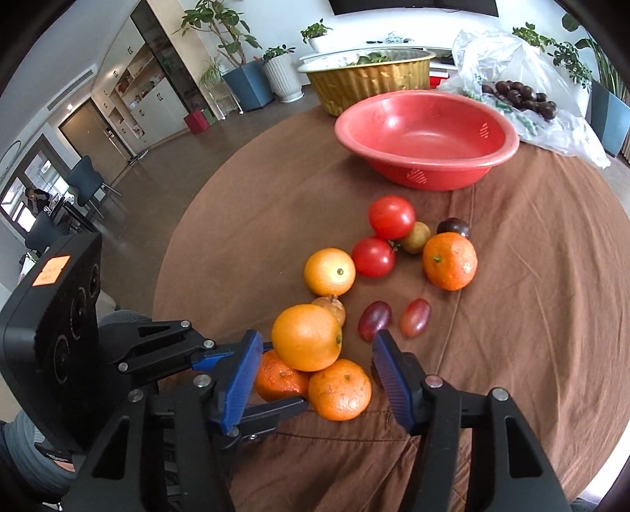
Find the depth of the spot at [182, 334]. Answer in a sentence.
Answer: The camera sees the spot at [182, 334] at a depth of 152 millimetres.
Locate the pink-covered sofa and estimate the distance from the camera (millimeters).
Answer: I can't spot any pink-covered sofa.
